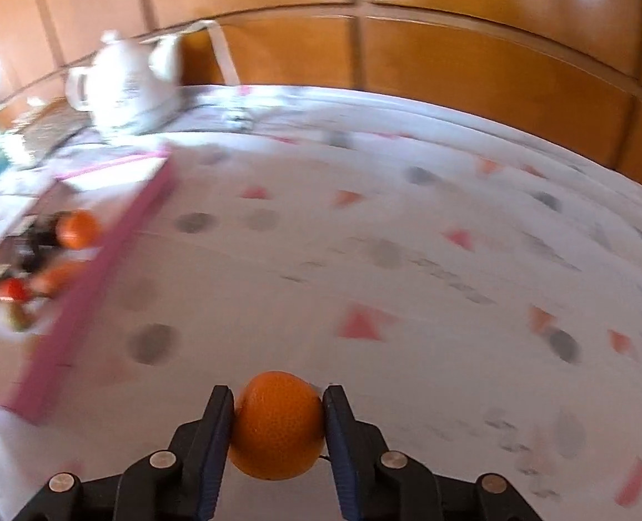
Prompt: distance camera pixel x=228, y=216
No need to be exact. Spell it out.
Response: Eleven inches

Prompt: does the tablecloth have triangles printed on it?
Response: Yes, reddish ones.

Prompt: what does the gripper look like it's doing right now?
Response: It's holding an orange fruit between its jaws, probably to move it.

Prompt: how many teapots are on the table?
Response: There is one teapot.

